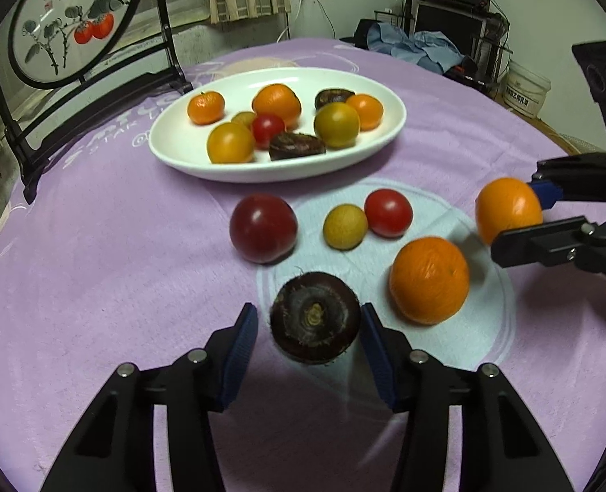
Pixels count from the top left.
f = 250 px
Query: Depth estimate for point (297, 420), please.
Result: 9.5 cm
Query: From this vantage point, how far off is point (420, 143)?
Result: 21.8 cm
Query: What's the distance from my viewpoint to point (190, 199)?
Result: 18.1 cm
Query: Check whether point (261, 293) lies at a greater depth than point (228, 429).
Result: yes
